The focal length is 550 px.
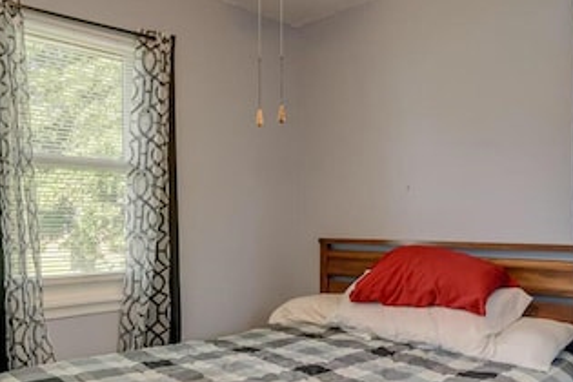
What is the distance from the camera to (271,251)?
3690mm

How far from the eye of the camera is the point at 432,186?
312 centimetres

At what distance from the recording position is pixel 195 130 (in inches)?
129

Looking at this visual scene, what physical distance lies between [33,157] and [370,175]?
6.26 feet

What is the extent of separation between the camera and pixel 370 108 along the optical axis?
3455 mm

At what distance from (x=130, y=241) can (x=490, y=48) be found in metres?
2.15

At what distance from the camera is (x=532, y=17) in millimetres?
2732

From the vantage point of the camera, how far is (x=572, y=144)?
2.57 metres

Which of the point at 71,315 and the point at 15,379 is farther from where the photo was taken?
the point at 71,315

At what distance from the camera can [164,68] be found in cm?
305

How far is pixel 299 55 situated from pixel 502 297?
7.18 feet

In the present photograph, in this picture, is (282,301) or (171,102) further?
(282,301)

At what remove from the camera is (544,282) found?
8.59ft

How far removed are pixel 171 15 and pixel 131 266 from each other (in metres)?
1.45

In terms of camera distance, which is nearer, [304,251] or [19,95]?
[19,95]

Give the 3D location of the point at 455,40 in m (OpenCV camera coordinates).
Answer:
(0.93, -0.82, 3.03)

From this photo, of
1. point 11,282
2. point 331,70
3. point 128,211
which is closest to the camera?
point 11,282

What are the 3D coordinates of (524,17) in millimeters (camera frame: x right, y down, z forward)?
(1193, -870, 2758)

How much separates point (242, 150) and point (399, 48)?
115 centimetres

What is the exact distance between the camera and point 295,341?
2.69m

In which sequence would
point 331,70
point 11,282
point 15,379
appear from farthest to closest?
1. point 331,70
2. point 11,282
3. point 15,379

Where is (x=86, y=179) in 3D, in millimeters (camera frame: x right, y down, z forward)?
(-1032, -60, 2851)

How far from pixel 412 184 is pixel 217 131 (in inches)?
47.9
